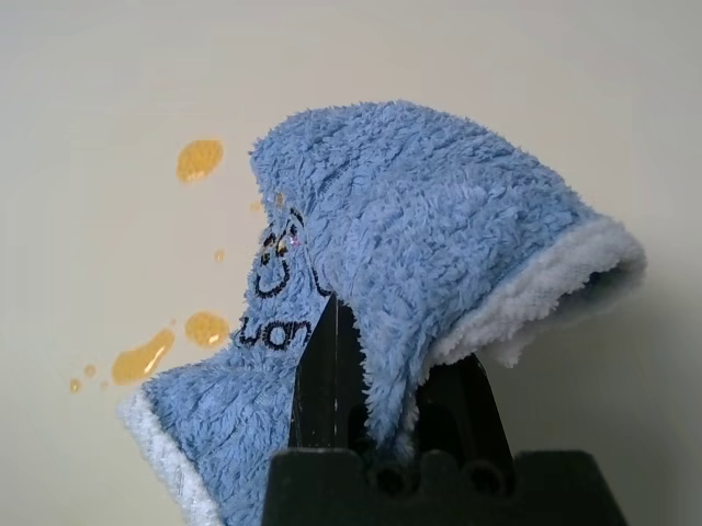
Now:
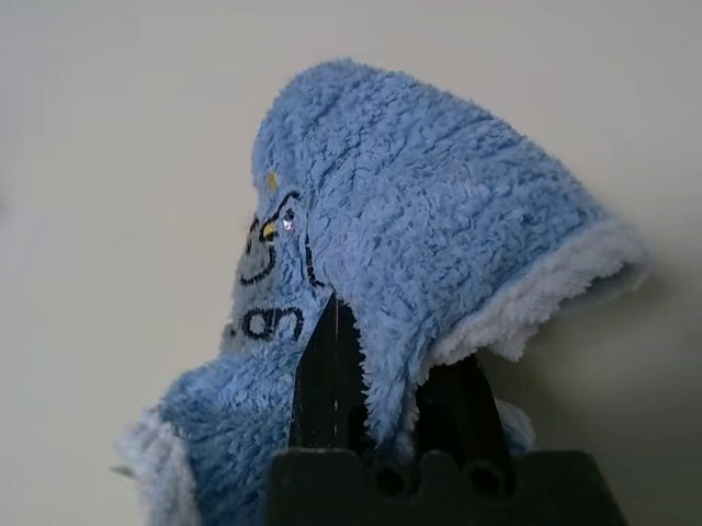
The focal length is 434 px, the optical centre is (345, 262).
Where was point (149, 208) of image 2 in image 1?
[56, 139]
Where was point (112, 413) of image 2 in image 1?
[42, 244]
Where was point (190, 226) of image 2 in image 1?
[82, 140]
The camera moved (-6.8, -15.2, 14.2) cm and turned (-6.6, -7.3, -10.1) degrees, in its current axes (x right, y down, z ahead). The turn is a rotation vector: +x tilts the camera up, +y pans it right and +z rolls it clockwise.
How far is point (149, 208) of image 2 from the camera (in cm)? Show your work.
In image 1: (56, 139)
Lens distortion: small
Corrected for the turn = (56, 139) rotated by (6.6, 7.3, 10.1) degrees = (148, 50)
Shift in y = 50 - 208 = -158 px
Pixels from centre = 50 - 262 = -212 px
Depth = (focal length * move down - pixels from centre * move ahead) / shift = (434 * (-15.2) - (-212) * 14.2) / (-158) = (-6596.8 - (-3010.4)) / (-158) = -3586.4 / (-158) = 22.7 cm
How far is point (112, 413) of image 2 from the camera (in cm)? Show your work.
In image 1: (42, 244)
Lens distortion: small
Corrected for the turn = (42, 244) rotated by (6.6, 7.3, 10.1) degrees = (125, 151)
Shift in y = 151 - 413 = -262 px
Pixels from centre = 151 - 262 = -111 px
Depth = (focal length * move down - pixels from centre * move ahead) / shift = (434 * (-15.2) - (-111) * 14.2) / (-262) = (-6596.8 - (-1576.2)) / (-262) = -5020.6 / (-262) = 19.2 cm
